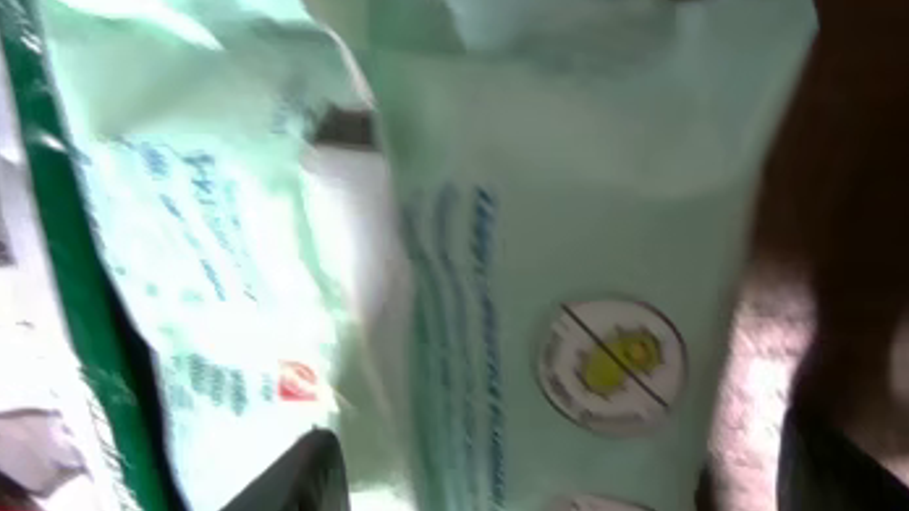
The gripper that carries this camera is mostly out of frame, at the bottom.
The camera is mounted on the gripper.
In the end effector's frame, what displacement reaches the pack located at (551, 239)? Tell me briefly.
Should be 0.0 inches right, 1.4 inches up and 0.2 inches back.
